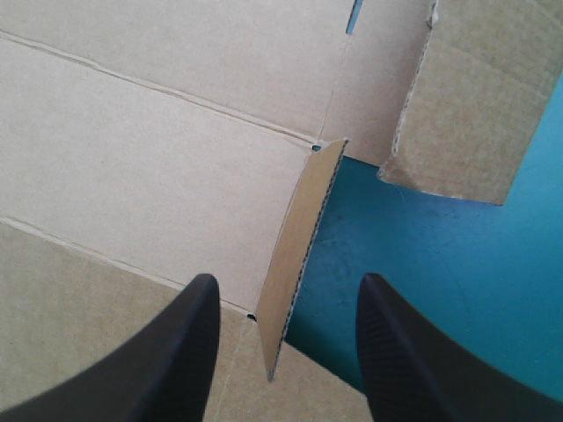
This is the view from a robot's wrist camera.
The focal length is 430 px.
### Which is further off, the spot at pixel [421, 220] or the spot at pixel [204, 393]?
The spot at pixel [421, 220]

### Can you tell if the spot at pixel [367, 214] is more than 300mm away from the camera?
Nope

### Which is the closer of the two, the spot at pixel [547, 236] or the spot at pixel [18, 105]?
The spot at pixel [547, 236]

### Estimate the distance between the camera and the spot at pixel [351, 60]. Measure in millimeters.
225mm

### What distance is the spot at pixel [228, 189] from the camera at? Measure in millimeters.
248mm

